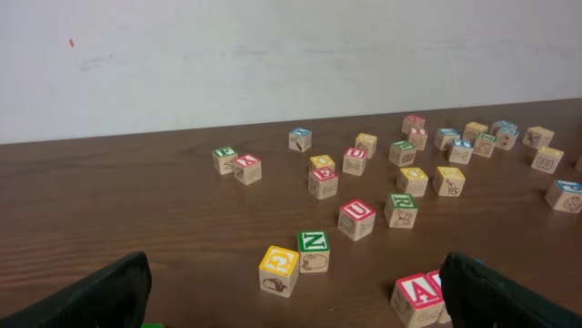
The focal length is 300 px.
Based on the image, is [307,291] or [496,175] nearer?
[307,291]

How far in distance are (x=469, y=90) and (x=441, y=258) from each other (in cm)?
55.6

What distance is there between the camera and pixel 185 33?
0.514m

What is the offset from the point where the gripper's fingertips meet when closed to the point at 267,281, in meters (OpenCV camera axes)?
(-0.022, 0.074, 0.175)

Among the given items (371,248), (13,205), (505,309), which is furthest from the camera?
(13,205)

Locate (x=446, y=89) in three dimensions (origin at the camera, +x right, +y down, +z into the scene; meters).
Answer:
(0.364, -0.176, 0.697)

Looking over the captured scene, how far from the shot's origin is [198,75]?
0.554m

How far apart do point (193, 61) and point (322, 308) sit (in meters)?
0.469

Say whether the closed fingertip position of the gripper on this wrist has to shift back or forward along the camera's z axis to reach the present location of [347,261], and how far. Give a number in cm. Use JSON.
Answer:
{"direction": "forward", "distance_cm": 21.7}

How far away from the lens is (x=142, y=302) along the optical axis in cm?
9.2

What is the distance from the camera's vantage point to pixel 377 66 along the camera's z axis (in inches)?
24.67

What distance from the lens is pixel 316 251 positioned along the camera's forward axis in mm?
284

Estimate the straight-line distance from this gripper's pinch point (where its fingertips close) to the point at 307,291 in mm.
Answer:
205

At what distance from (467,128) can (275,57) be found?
15.31 inches

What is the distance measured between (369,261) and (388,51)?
47.1 centimetres

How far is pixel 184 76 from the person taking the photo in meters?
0.550

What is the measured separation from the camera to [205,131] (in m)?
0.589

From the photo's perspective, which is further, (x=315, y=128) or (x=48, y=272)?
(x=315, y=128)

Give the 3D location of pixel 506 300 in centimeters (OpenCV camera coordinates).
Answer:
(4.8, 3.0, 6.5)

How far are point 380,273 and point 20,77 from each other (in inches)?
24.92

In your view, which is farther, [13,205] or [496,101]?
[496,101]

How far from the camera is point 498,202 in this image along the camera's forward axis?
40.1 cm

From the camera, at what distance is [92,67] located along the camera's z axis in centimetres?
50.7

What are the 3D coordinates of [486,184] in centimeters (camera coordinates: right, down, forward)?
(28.9, 3.0, 43.7)

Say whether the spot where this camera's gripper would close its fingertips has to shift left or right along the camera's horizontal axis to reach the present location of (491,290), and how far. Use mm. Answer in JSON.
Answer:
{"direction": "right", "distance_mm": 48}

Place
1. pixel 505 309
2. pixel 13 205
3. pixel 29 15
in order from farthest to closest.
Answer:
pixel 29 15
pixel 13 205
pixel 505 309

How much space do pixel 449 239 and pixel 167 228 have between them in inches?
13.05
